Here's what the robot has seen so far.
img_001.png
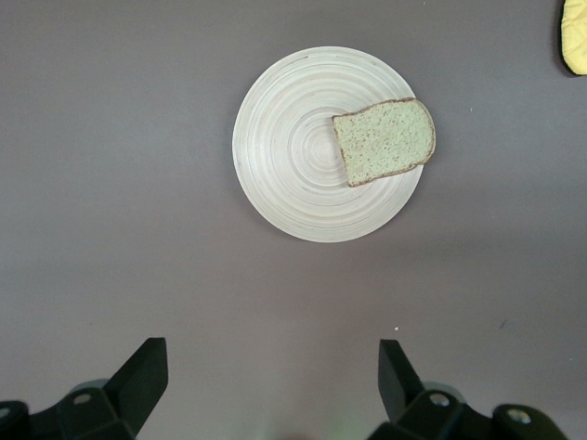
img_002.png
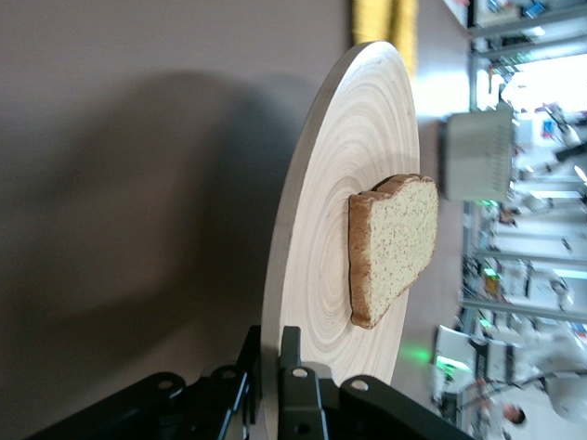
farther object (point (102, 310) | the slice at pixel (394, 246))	the slice at pixel (394, 246)
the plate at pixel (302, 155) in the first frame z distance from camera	60 cm
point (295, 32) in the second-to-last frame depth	58 cm
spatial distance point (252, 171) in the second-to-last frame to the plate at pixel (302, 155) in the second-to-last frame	9 cm
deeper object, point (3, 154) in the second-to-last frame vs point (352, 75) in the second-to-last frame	point (3, 154) in the second-to-last frame
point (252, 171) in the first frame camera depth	60 cm
